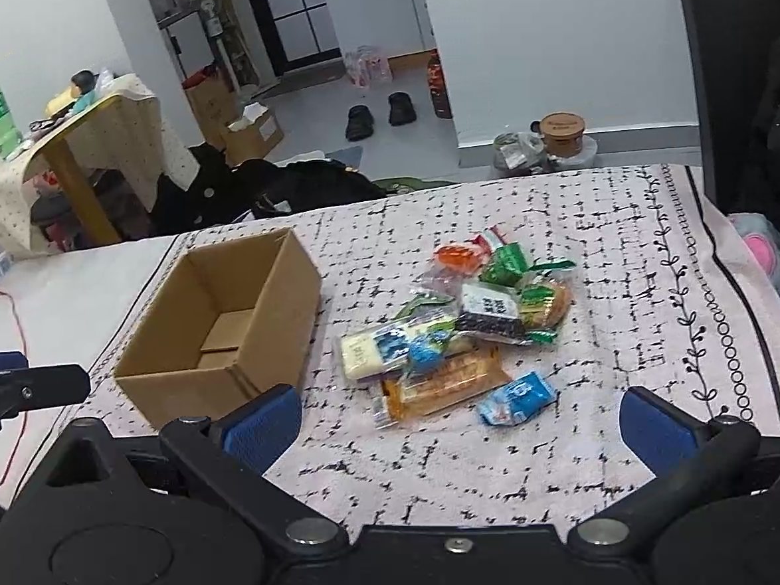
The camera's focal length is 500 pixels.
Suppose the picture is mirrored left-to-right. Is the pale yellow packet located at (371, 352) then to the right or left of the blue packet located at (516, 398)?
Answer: right
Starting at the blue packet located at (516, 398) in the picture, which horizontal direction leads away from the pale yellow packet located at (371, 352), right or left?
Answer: right
